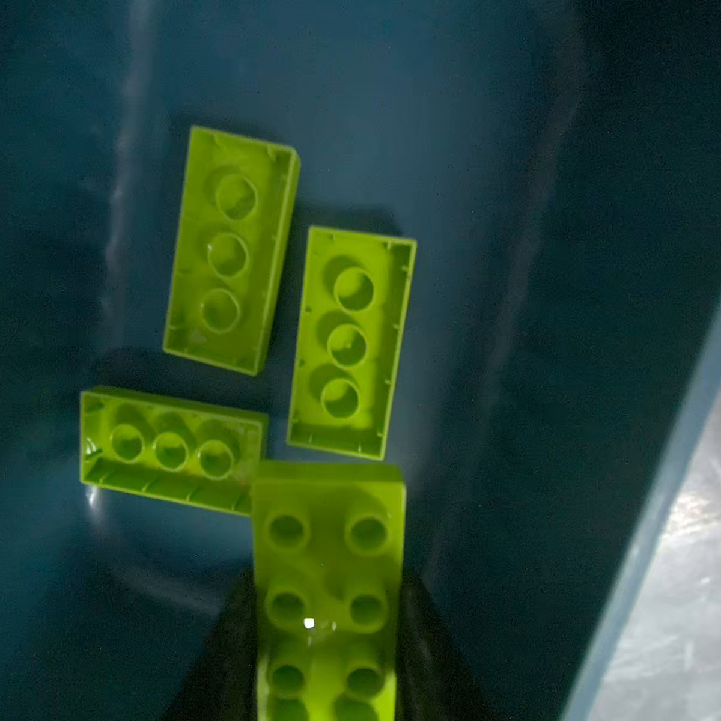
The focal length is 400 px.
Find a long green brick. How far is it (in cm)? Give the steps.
Position in the image: (168, 449)
Endpoints: (159, 498), (177, 399)
Apparent size = sqrt((177 - 159)**2 + (498 - 399)**2) = 101 px
Actual size ~ 3.4 cm
Depth = focal length * actual size / apparent size = 400 * 3.4 / 101 = 13.5 cm
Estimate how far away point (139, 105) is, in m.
0.131
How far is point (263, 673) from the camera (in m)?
0.084
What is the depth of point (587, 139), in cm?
11.0
